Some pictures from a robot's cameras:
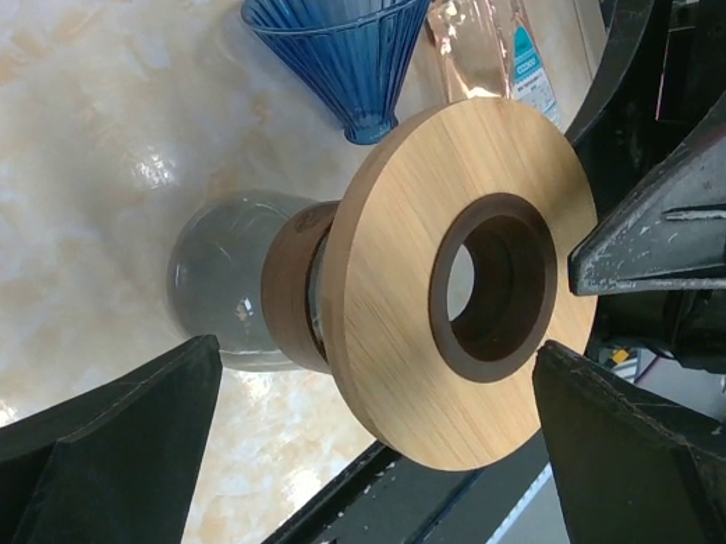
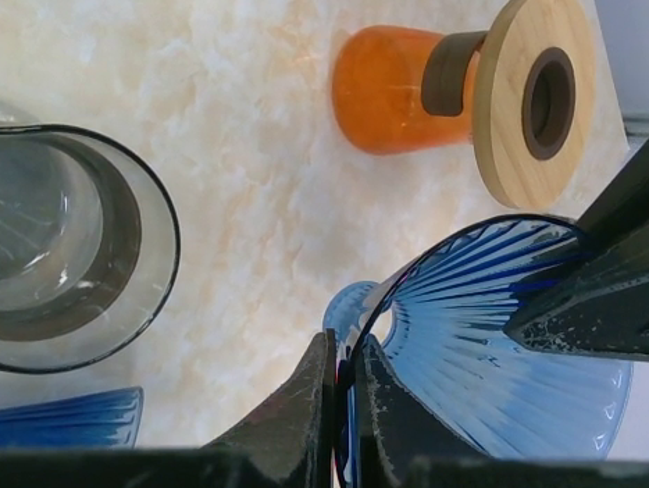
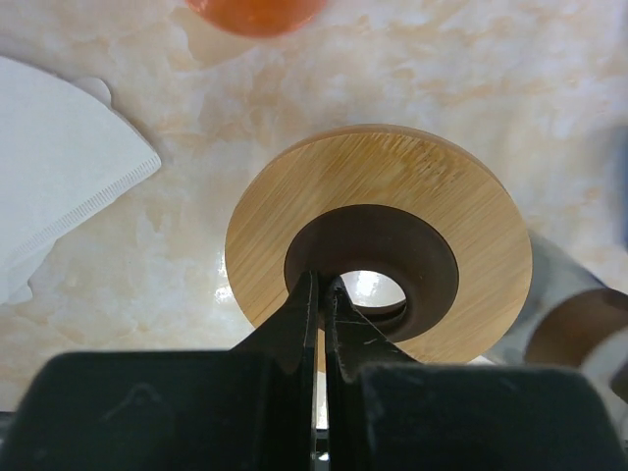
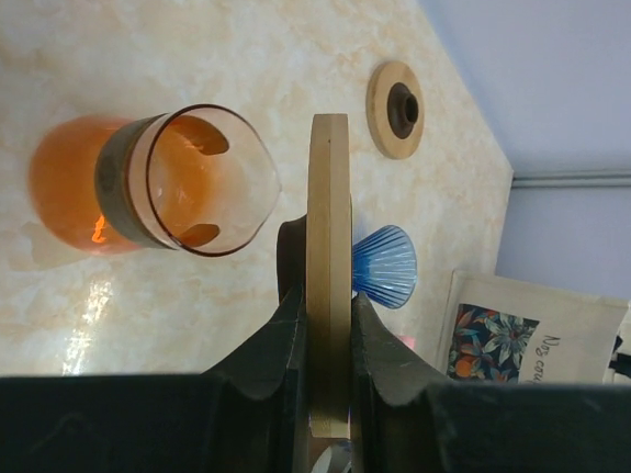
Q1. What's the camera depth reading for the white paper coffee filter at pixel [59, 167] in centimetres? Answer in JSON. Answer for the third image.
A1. {"answer_cm": 20.0}

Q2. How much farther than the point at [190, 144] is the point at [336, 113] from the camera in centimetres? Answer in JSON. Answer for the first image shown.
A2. {"answer_cm": 4.0}

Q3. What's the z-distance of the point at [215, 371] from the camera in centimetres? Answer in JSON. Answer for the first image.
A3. {"answer_cm": 14.8}

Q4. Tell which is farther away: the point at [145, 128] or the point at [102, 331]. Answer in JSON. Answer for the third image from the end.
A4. {"answer": "point at [145, 128]"}

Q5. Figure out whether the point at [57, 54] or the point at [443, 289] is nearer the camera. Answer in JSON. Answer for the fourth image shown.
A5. {"answer": "point at [57, 54]"}

